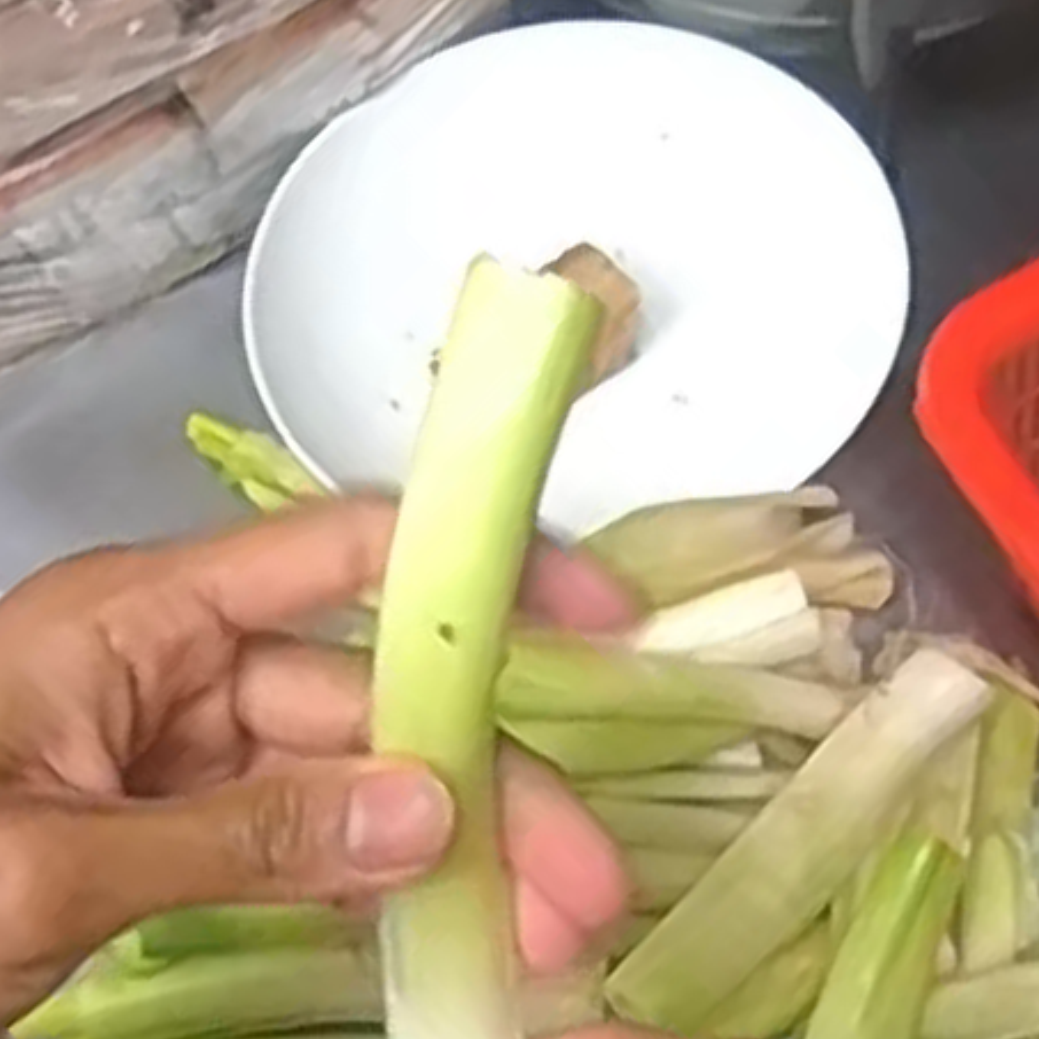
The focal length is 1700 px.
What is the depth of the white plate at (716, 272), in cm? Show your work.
Endpoints: (243, 280), (911, 280)
Actual size: about 27.1 cm
Size in pixels = 911 - 243 = 668 px
Distance from the camera = focal length * actual size / size in pixels = 1700 * 27.1 / 668 = 69.0 cm
